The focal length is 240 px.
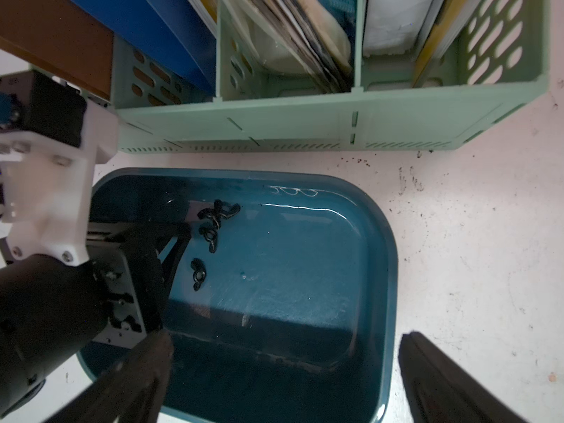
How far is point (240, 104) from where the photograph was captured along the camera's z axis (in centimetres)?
14.2

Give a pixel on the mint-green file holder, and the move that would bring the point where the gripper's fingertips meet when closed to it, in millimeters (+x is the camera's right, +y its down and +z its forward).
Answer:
(293,114), offset (3, -107, 50)

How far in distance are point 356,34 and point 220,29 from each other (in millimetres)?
82

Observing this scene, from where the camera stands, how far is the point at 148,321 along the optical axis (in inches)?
6.01

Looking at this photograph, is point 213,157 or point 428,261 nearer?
point 428,261

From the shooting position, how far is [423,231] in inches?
7.54

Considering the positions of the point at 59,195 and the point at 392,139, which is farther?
the point at 392,139

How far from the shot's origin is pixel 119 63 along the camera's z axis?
0.17 metres

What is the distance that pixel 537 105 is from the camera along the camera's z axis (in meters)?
0.17

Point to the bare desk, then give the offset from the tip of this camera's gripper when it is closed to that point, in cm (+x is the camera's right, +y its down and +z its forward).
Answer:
(494, 238), offset (16.2, -3.1, 8.4)

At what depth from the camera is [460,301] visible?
0.601 ft

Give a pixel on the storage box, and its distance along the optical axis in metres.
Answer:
(388, 256), 0.137 metres

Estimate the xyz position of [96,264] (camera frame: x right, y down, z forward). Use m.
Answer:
(-0.108, 0.029, 0.142)

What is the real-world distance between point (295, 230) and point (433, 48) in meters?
0.16

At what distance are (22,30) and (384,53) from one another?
8.98 inches

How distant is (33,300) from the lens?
11.9 centimetres

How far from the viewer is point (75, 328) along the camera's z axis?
134 mm

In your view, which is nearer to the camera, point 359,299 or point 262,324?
point 359,299

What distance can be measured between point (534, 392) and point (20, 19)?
387 millimetres

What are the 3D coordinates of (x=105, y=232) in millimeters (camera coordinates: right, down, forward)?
(-111, 12, 153)
